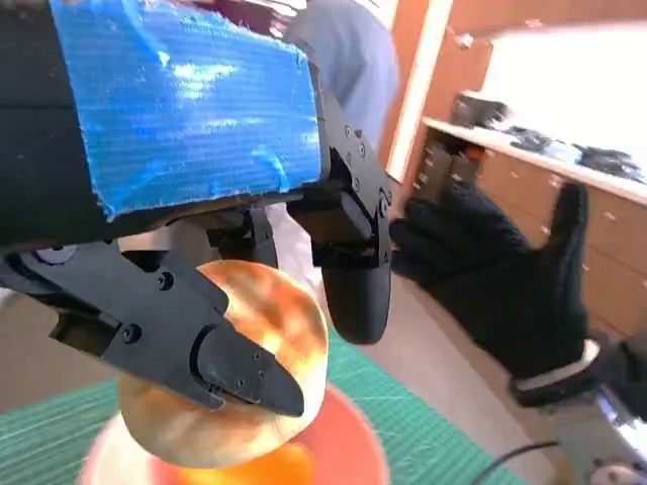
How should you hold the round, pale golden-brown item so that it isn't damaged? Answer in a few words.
Gently, without squeezing hard
From where this photo was taken, how far away is the bowl at pixel (354, 449)? In centimetres, please. A rough figure will do. Number only.
32
Kindly provide the distance between the bowl at pixel (354, 449) and the point at (338, 422). In centimetres, please. A rough figure will do. Number only.
3
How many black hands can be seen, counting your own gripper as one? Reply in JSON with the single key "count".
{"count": 2}
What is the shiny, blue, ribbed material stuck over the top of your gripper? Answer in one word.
Tape
Find the distance between the point at (531, 143) and the camera. In centimetres, please. A rough figure will do. Number only.
252
